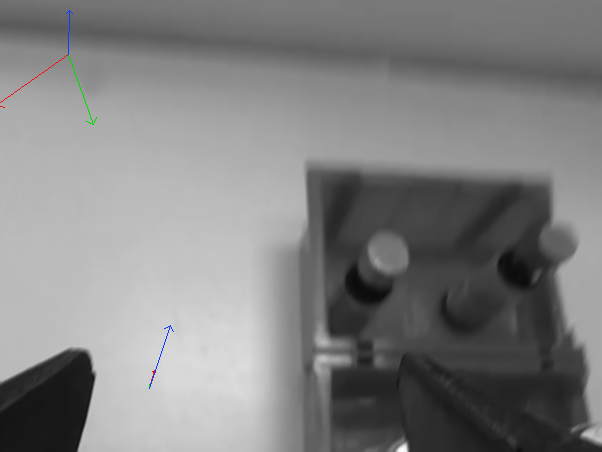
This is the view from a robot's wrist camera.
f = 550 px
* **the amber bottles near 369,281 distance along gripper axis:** 169 millimetres
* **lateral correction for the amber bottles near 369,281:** right
